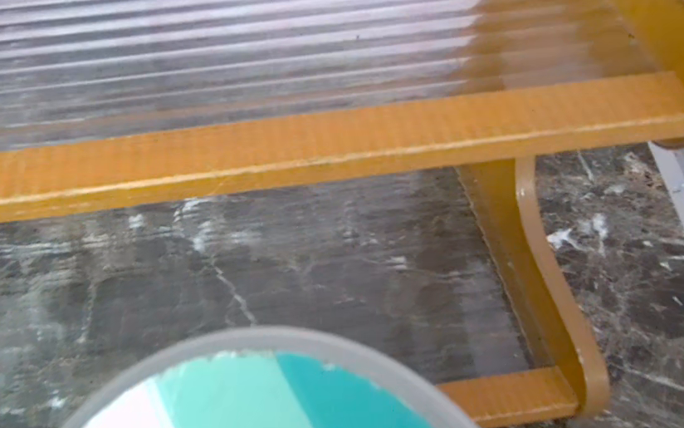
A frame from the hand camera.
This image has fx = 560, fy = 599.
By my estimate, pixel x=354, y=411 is 3.4 inches from the camera.
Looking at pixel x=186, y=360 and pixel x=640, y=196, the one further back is pixel x=640, y=196.
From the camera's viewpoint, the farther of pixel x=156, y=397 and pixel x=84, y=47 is pixel x=84, y=47.
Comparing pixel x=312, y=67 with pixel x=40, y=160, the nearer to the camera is pixel x=40, y=160.
